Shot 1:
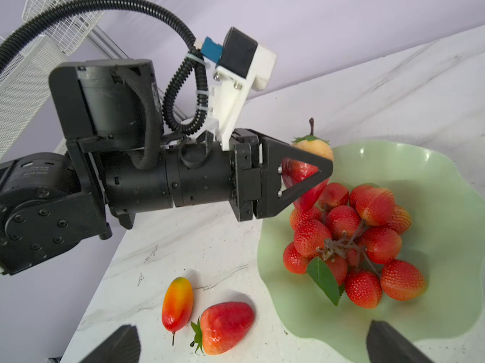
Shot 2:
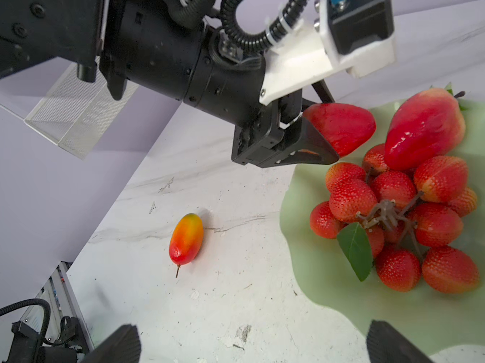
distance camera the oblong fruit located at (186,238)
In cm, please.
37.2 centimetres
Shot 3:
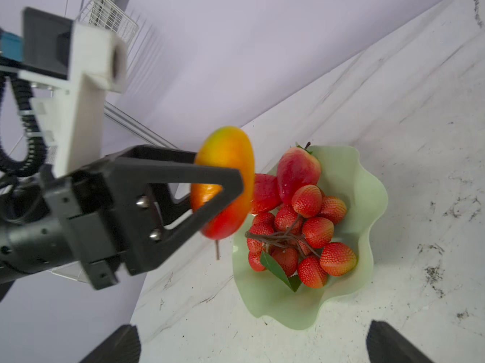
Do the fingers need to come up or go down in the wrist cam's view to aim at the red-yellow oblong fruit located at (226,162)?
up
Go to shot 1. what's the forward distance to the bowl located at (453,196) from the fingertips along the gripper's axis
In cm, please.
13.6 centimetres
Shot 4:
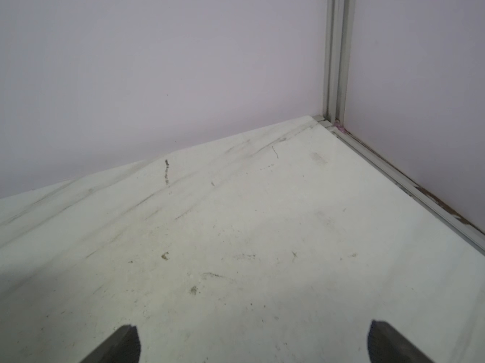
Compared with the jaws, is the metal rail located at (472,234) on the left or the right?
right
